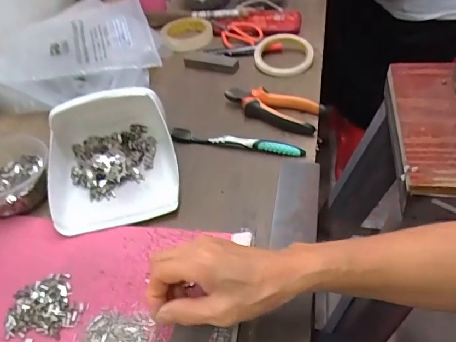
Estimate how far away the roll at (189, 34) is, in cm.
79.9
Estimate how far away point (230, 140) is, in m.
0.556
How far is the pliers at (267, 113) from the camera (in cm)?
60.7
